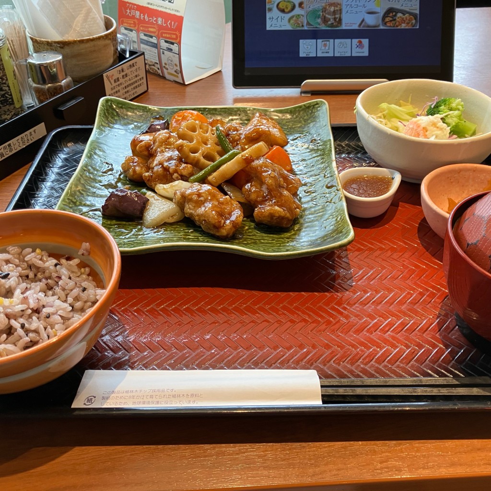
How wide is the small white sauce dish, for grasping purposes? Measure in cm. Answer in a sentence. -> The true width of the small white sauce dish is 5.2 cm.
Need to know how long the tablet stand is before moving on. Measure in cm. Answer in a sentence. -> Based on the photo, the length of the tablet stand is estimated at 9.8 cm.
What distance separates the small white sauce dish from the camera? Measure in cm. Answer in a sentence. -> The range from the camera to the small white sauce dish is 57.5 cm.
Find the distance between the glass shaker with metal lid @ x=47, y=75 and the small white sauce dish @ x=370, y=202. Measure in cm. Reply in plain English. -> Straight-line distance, the glass shaker with metal lid @ x=47, y=75 to the small white sauce dish @ x=370, y=202: 34.2 cm.
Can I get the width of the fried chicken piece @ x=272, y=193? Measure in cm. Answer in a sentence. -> The physical width of the fried chicken piece @ x=272, y=193 comes out to 4.4 cm.
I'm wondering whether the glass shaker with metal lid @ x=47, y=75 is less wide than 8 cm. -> yep
